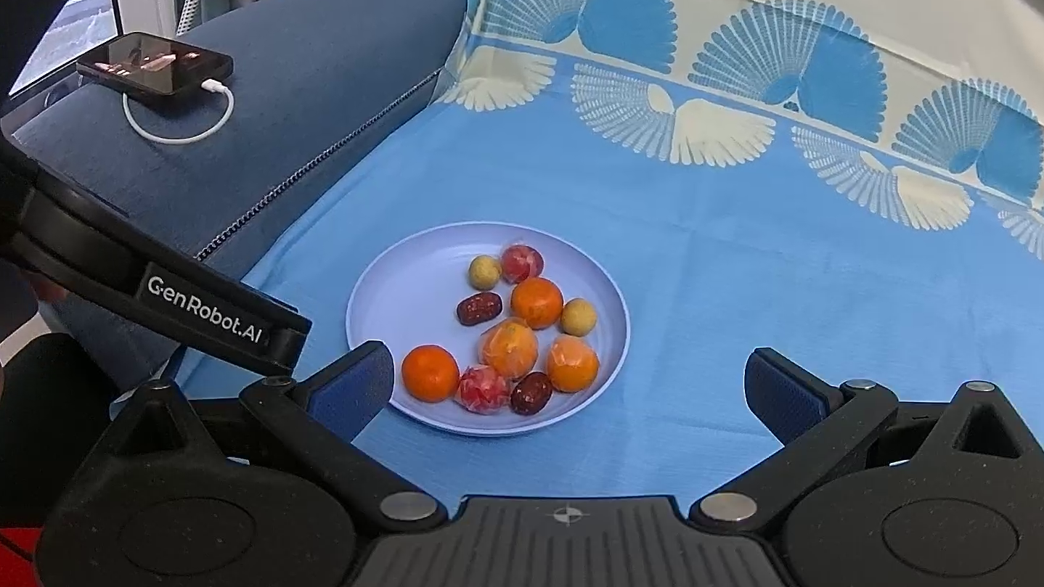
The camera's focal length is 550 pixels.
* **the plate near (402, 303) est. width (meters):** 0.196
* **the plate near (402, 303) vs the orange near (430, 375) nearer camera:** orange
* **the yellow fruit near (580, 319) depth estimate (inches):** 14.9
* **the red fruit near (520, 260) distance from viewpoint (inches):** 16.3
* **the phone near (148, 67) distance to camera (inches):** 12.6
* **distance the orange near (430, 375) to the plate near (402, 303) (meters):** 0.089
